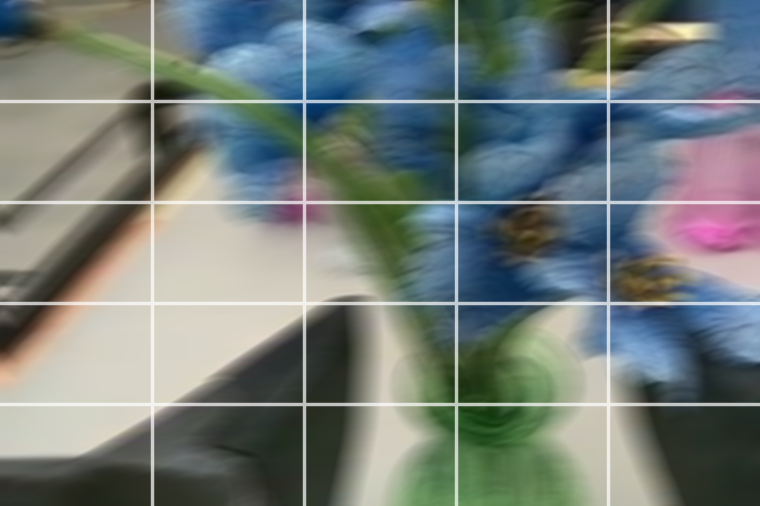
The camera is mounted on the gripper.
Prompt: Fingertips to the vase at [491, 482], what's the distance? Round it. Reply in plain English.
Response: That's about 0.12 m.

